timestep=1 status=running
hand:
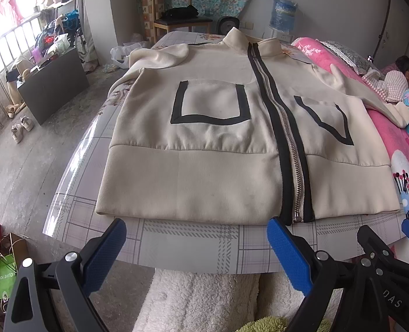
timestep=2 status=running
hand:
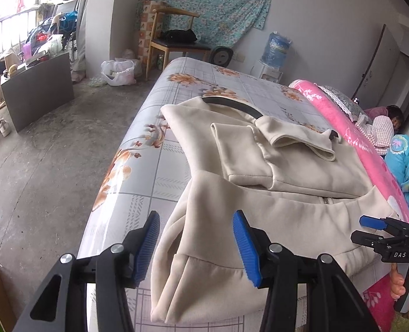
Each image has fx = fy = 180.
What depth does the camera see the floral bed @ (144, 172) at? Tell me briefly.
About 8.2in.
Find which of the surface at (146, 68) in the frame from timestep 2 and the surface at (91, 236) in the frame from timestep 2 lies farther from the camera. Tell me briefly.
The surface at (146, 68) in the frame from timestep 2 lies farther out.
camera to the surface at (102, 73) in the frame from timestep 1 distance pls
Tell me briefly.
The depth is 51.8in.
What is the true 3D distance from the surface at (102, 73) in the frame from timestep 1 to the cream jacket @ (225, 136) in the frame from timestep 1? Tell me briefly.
Straight line: 66.1in.
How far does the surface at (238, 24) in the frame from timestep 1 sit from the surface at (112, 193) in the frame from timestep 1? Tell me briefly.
~76.2in
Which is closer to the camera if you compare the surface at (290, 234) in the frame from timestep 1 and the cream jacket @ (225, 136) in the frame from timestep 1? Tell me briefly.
The surface at (290, 234) in the frame from timestep 1 is nearer the lens.
